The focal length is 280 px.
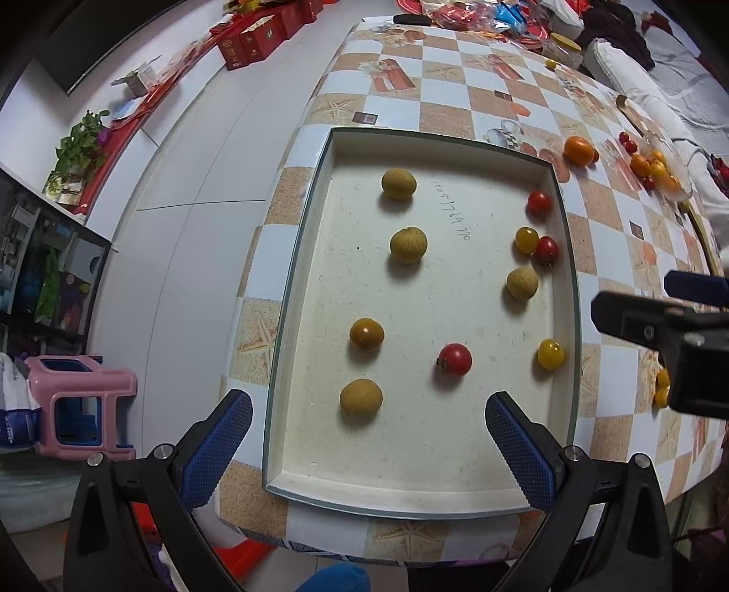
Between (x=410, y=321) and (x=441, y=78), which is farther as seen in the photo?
(x=441, y=78)

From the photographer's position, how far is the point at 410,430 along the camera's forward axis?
182 mm

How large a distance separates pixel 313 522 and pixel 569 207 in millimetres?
371

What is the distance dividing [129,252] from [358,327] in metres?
1.32

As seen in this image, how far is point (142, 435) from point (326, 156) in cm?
114.2

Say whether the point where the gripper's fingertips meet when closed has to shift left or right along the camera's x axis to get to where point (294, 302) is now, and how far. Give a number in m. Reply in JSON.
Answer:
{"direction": "left", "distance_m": 0.050}

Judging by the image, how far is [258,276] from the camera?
0.704 feet

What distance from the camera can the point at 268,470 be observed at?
153mm

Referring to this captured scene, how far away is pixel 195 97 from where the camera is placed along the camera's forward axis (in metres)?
1.08

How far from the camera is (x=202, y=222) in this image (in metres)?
0.90

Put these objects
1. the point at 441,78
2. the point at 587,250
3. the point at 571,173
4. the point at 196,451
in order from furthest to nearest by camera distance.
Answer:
the point at 441,78 > the point at 571,173 > the point at 587,250 > the point at 196,451

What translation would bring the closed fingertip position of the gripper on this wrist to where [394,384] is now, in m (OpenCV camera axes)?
(0.019, 0.016, 0.059)

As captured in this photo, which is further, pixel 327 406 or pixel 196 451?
pixel 327 406

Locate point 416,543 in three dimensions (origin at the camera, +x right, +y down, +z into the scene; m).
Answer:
(0.038, 0.179, 0.160)

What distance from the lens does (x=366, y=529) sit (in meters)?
0.17

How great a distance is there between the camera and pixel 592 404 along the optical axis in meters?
0.18

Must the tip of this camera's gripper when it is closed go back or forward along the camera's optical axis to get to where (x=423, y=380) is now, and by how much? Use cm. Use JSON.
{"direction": "forward", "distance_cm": 5.8}

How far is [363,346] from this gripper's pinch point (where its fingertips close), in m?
0.05

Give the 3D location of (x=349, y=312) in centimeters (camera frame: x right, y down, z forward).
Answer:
(-1.3, 0.1, 20.3)

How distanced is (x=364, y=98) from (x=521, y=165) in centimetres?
19.3

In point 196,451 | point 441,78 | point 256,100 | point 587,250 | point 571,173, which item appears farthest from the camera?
point 256,100

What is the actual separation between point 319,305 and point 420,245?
0.280 ft

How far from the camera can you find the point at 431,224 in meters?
0.21

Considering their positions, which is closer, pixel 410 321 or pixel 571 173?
pixel 410 321

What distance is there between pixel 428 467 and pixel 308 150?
298mm

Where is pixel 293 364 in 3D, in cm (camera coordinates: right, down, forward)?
(-5.4, 3.9, 19.8)

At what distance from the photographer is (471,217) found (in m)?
0.22
